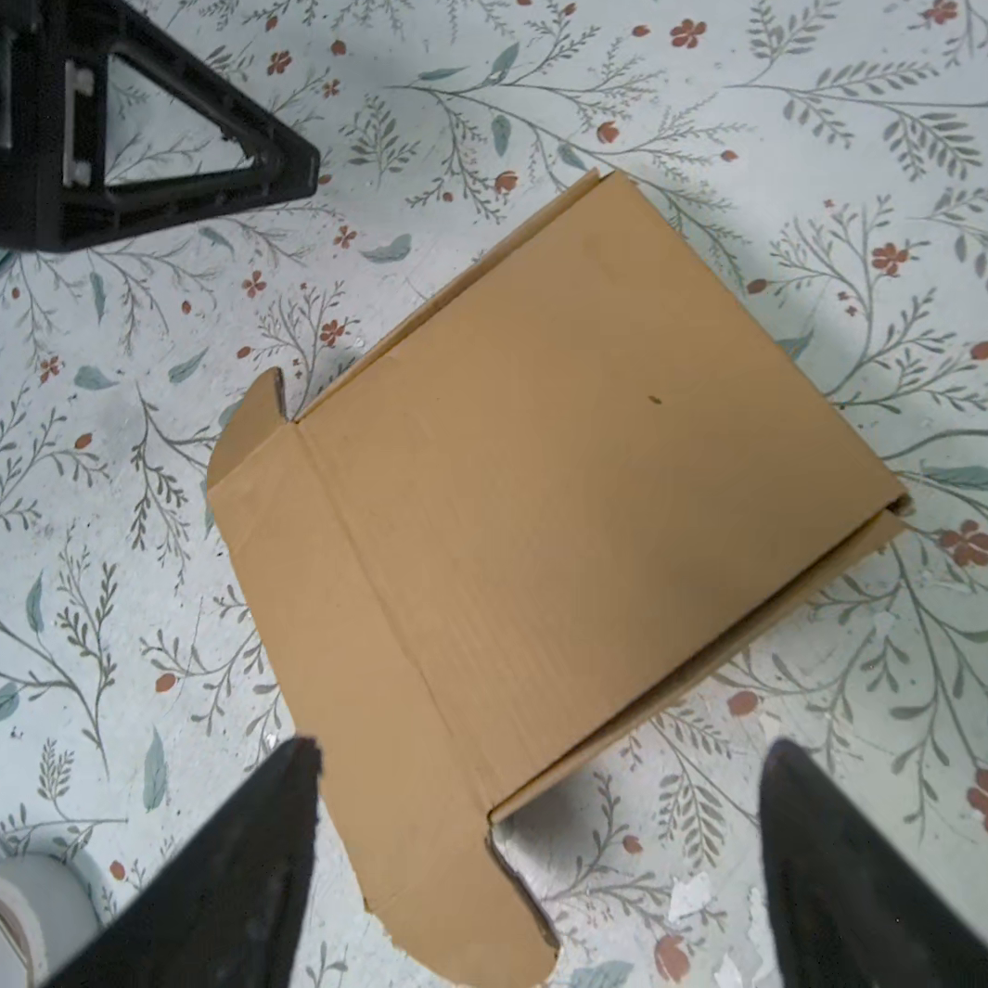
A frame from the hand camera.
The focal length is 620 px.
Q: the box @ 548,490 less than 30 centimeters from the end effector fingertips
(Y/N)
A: Y.
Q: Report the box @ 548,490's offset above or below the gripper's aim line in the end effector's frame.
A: Down 2.4 centimeters.
